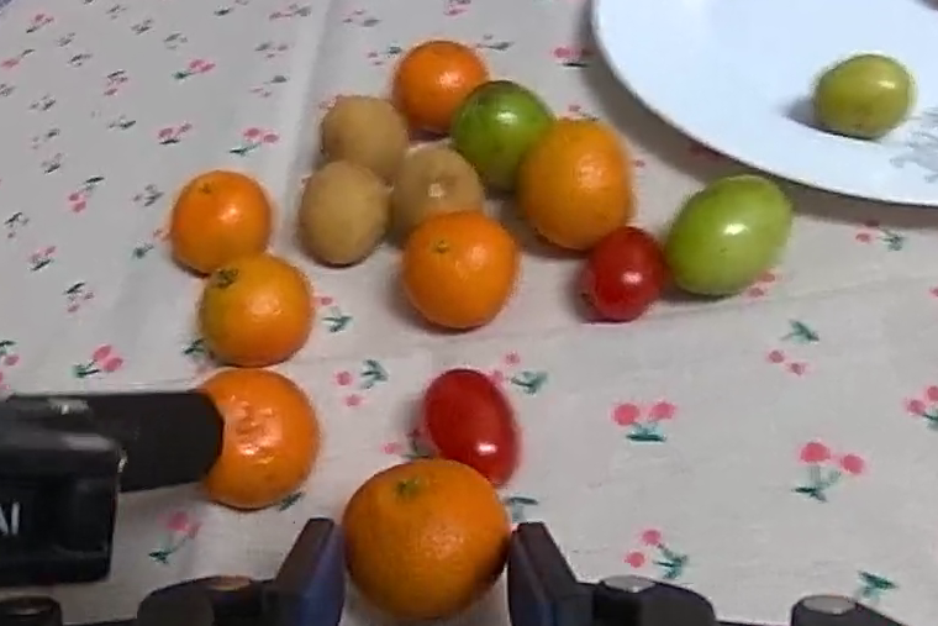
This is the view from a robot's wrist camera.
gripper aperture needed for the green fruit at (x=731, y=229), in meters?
0.025 m.
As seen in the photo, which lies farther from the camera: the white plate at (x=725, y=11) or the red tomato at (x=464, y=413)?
The white plate.
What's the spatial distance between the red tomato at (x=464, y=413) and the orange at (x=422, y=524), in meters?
0.060 m.
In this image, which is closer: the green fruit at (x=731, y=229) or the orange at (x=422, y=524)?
The orange.
